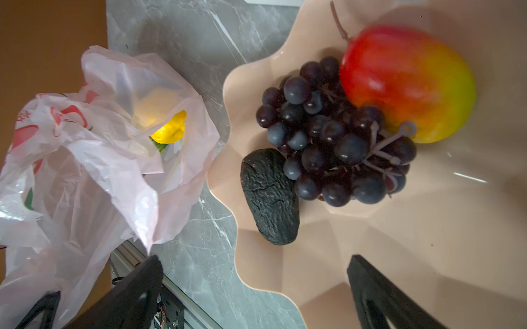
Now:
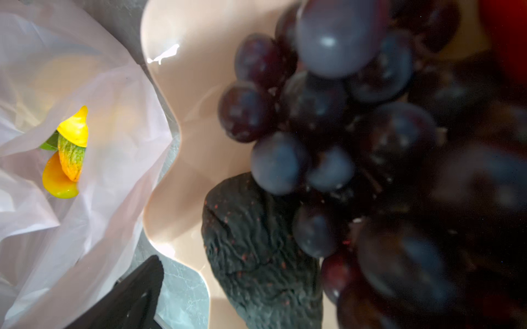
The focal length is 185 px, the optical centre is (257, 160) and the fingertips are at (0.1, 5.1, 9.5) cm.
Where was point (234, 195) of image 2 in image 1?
[258, 155]
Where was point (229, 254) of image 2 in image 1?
[254, 181]
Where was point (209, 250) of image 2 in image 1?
[244, 181]
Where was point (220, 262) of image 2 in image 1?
[249, 185]
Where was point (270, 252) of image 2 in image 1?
[273, 180]
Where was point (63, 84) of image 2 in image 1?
[162, 105]
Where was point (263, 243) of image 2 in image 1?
[270, 176]
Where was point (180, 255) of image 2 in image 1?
[221, 197]
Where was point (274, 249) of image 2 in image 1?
[275, 179]
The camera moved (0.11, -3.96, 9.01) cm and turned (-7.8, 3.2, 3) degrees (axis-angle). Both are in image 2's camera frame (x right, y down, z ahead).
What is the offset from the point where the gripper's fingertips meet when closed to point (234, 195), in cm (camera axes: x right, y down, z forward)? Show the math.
In image 1: (258, 155)
Lens distortion: small
Corrected for the turn = (258, 155) rotated by (7.8, -3.2, -3) degrees = (247, 130)
Disparity in y = 130 − 195 = -65 px
Pixels from centre = 130 − 160 = -30 px
Depth = (focal length × move down − pixels from centre × move ahead) / disparity = (185 × (-3.96) − (-30) × 9.01) / (-65) = (-732.6 − (-270.3)) / (-65) = -462.3 / (-65) = 7.1 cm
Right of the camera = (x − centre x) × depth / focal length = (234 − 257) × 7.1 / 185 = -0.9 cm
Down from the camera = (y − centre y) × depth / focal length = (195 − 160) × 7.1 / 185 = 1.3 cm
Offset = (right, down, depth) − fingertips = (-0.9, 1.3, 7.1) − (0.1, 5.1, 9.5) = (-1.0, -3.8, -2.4) cm
Would the fingertips close on that exact spot? no
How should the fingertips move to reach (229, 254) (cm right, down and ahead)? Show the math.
In image 1: (254, 181)
Lens distortion: small
Corrected for the turn = (254, 181) rotated by (7.8, -3.2, -3) degrees = (244, 156)
Disparity in y = 156 − 254 = -98 px
Pixels from centre = 156 − 160 = -4 px
Depth = (focal length × move down − pixels from centre × move ahead) / disparity = (185 × (-3.96) − (-4) × 9.01) / (-98) = (-732.6 − (-36.04)) / (-98) = -696.56 / (-98) = 7.1 cm
Right of the camera ≈ -1.1 cm
Down from the camera ≈ 3.4 cm
Offset = (right, down, depth) − fingertips = (-1.1, 3.4, 7.1) − (0.1, 5.1, 9.5) = (-1.2, -1.7, -2.4) cm
Would the fingertips close on that exact spot? no
